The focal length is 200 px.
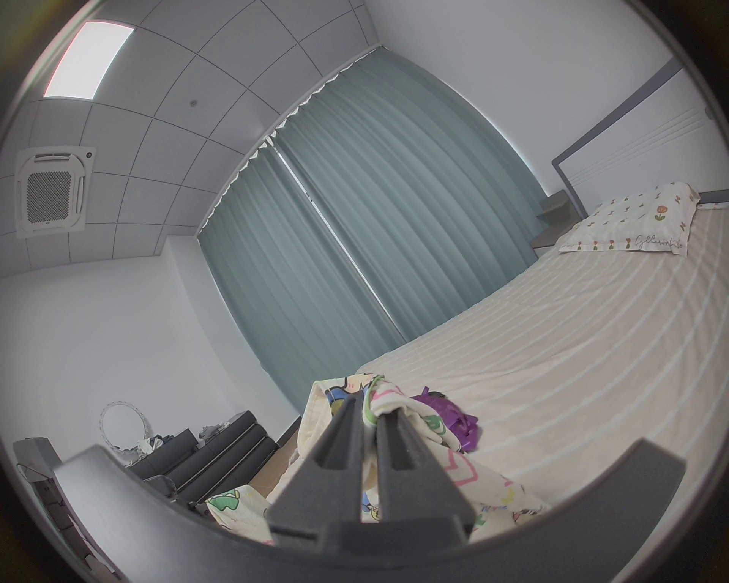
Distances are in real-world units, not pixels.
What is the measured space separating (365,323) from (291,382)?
1199mm

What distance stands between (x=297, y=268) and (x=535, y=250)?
2.058 m

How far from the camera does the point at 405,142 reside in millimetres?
1327

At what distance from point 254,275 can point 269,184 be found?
97.6 centimetres

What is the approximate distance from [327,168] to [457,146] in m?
1.101

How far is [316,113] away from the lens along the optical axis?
1.488 meters

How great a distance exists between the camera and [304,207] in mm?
1659

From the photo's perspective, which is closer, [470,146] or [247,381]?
[470,146]

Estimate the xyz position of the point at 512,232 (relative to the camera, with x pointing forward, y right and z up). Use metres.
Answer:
(1.228, 1.121, 0.452)

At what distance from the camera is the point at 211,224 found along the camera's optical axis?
2.100 metres

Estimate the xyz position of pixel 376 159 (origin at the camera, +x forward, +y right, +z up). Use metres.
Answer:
(1.416, 0.099, 1.081)

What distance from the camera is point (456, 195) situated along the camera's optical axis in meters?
1.302

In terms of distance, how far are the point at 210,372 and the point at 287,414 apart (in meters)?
1.039

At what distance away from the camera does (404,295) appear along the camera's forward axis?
5.020ft

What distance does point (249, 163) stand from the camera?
5.879ft

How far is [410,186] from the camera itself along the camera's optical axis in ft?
4.543

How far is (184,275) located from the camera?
1.836 m

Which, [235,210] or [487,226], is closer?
[487,226]

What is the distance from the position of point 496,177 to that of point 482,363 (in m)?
1.415

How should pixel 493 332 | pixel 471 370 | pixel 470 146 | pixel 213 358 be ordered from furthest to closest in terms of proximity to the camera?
pixel 213 358, pixel 470 146, pixel 493 332, pixel 471 370

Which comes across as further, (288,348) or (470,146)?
(288,348)

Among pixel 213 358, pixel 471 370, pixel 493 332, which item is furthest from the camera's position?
pixel 213 358

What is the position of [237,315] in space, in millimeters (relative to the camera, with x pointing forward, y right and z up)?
(2133, -1558, -288)
